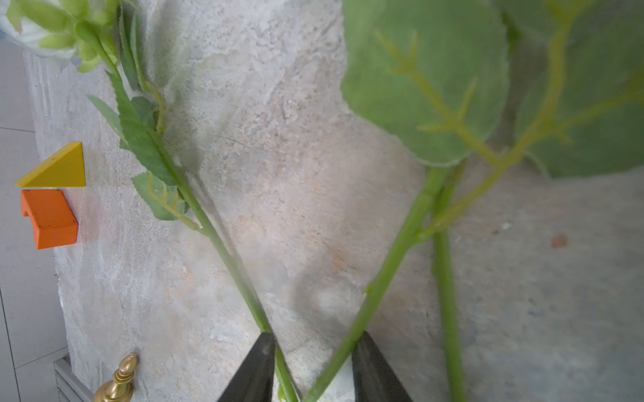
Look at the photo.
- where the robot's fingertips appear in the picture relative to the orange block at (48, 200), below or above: Below
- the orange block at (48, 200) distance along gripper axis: 178 millimeters
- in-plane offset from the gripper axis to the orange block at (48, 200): Left: 319 millimeters, down: 23 millimeters
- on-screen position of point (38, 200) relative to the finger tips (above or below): Above
